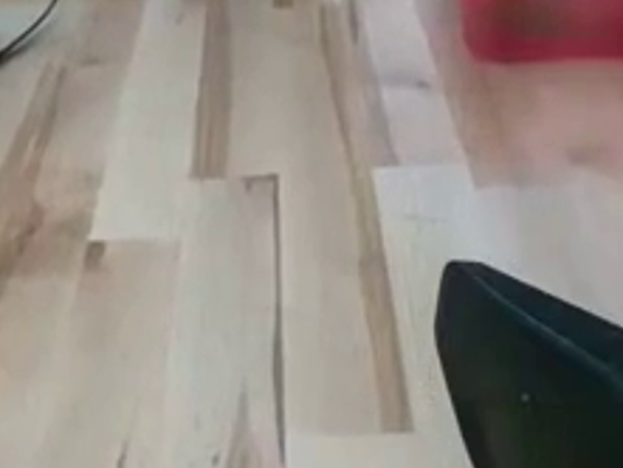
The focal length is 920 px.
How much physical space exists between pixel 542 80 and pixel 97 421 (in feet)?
0.97

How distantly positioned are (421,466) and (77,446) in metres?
0.12

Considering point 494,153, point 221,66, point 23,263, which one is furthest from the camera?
point 221,66

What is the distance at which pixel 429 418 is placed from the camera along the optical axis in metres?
0.33

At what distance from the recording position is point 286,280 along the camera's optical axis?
15.27 inches

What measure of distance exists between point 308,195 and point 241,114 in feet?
0.27

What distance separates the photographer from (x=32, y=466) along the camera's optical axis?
1.037ft

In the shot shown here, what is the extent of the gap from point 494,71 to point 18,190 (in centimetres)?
26.0

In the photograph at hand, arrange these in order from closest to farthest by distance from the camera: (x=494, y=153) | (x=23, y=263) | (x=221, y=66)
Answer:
(x=23, y=263) → (x=494, y=153) → (x=221, y=66)

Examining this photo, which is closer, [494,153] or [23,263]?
[23,263]

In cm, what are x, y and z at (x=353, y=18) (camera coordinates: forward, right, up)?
(56.9, 2.4, 13.3)

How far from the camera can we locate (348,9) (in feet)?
1.90

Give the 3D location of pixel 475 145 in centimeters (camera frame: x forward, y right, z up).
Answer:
(45.7, 7.5, 4.3)

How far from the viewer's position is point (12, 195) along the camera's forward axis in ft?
1.45

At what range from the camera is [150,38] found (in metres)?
0.57

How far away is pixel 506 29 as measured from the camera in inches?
19.72

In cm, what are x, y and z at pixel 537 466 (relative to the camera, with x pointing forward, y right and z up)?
(9.4, 2.0, -2.2)

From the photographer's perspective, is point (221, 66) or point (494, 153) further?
point (221, 66)

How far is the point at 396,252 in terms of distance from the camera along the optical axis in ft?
1.31

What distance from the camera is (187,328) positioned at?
14.44 inches

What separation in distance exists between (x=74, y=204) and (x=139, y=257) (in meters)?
0.06

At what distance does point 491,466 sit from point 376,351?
25.4 cm

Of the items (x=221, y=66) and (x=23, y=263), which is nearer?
(x=23, y=263)
